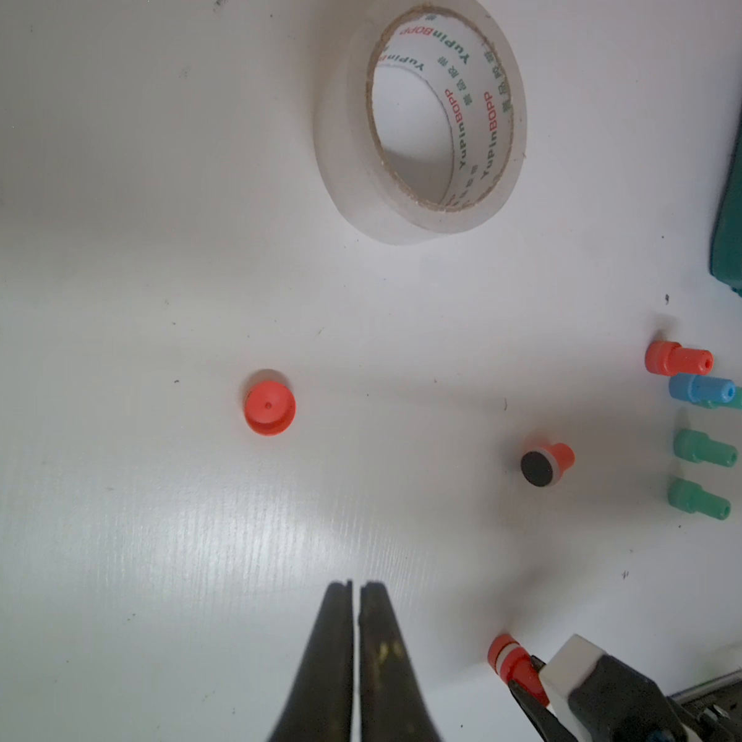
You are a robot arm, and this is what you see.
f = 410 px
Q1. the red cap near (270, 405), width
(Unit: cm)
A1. About 2.6 cm, judging by the image.

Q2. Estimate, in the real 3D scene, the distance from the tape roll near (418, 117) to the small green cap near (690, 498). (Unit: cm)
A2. 37.8 cm or so.

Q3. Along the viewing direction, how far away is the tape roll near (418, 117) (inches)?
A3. Its depth is about 9.1 in.

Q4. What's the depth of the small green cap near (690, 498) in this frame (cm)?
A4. About 36.5 cm.

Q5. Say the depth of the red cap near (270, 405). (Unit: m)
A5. 0.216 m or so.

